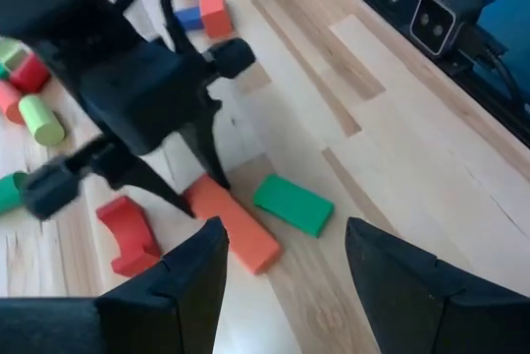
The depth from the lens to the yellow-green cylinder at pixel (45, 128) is 33.4cm.
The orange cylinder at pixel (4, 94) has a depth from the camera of 36.6cm.
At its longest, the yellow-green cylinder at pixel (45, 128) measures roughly 6.5cm.
